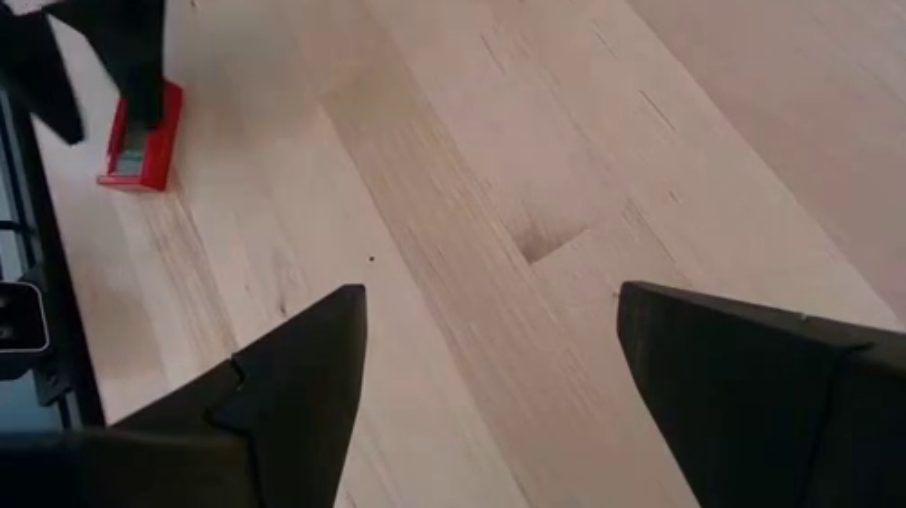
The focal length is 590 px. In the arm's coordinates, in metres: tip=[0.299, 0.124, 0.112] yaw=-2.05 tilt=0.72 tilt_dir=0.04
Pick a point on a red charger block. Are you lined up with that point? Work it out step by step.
Red charger block: at (140, 156)
Going straight down, the gripper lands at: (610, 339)
Offset right in the image ≈ -0.242 m
Offset up in the image ≈ 0.101 m
Image right, in the arm's axes = (cos(yaw), sin(yaw)) = (cos(-2.05), sin(-2.05)) = (-0.461, -0.887)
Image up, in the arm's axes = (-sin(yaw), cos(yaw)) = (0.887, -0.461)
Move = offset right × image right + offset up × image up = -0.242 × (-0.461, -0.887) + 0.101 × (0.887, -0.461) = (0.201, 0.168) m
Goal = tip + move = (0.299, 0.124) + (0.201, 0.168) = (0.500, 0.292) m
Length of the move = √(0.201² + 0.168²) = 0.262 m
Lined up (within 0.02 m)? 0.262 ≥ 0.02, so no
